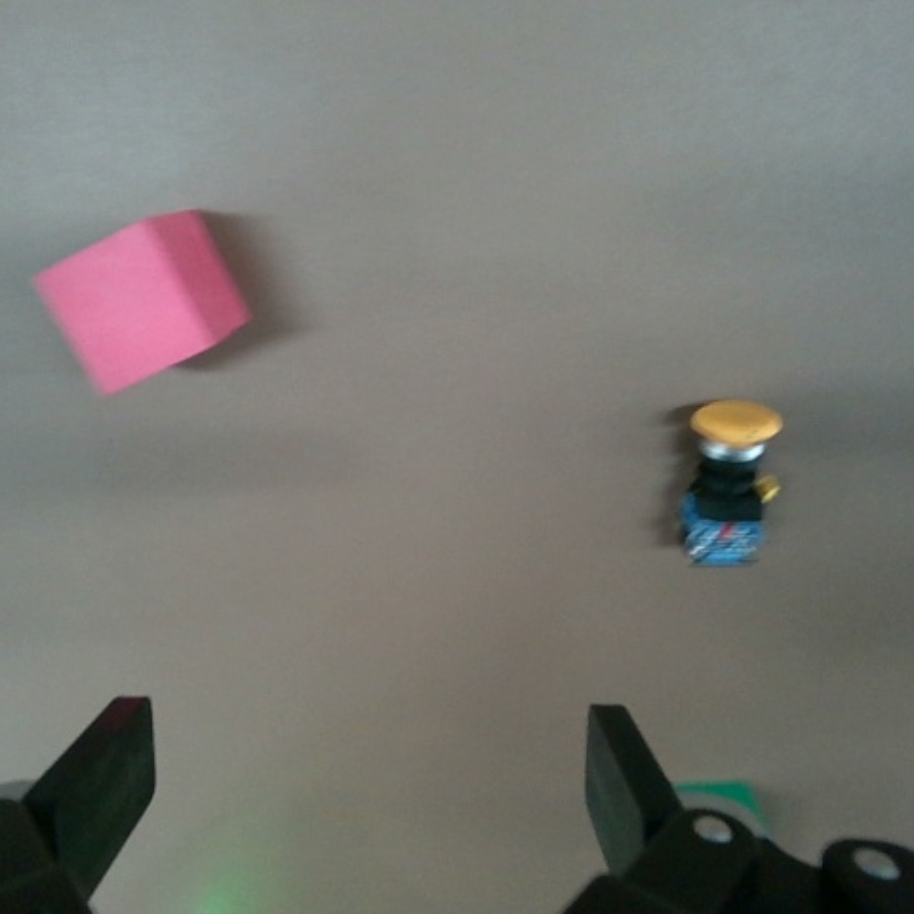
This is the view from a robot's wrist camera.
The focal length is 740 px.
The red cube near (143, 301) lies at a distance from the button near (728, 484) of about 284 mm.
The red cube near (143, 301) is roughly 79 mm across.
Relative to the camera, the button near (728, 484) sits at a depth of 359 mm.
